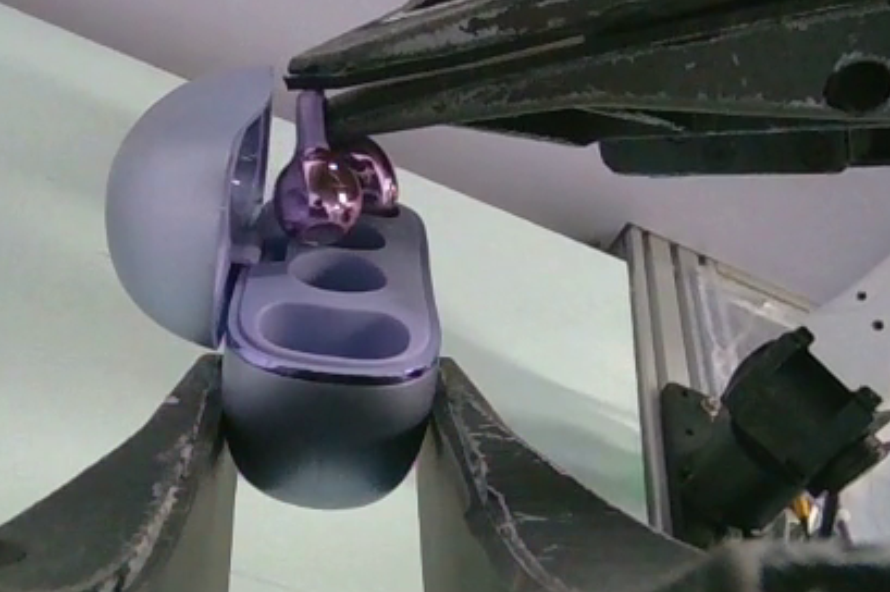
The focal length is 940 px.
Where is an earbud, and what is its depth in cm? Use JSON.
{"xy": [316, 186], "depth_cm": 13.9}
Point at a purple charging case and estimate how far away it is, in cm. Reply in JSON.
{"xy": [316, 316], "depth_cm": 12.1}
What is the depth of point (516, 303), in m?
0.734
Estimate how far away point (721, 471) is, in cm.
59.9
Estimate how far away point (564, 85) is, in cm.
13.7
